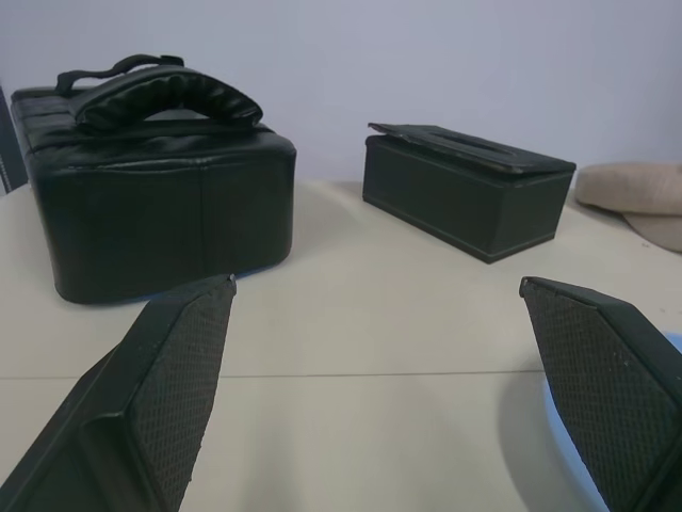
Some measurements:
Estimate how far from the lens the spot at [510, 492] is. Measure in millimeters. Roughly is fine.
187 mm
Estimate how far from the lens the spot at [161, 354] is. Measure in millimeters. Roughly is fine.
64 mm
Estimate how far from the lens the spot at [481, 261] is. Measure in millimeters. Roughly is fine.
412 mm
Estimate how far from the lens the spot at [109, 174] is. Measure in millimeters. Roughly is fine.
269 mm
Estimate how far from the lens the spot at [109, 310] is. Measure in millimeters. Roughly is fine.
294 mm
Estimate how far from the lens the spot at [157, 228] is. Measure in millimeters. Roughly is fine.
300 mm
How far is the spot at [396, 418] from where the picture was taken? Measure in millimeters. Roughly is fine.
221 mm
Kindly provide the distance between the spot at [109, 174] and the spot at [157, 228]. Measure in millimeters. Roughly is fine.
48 mm
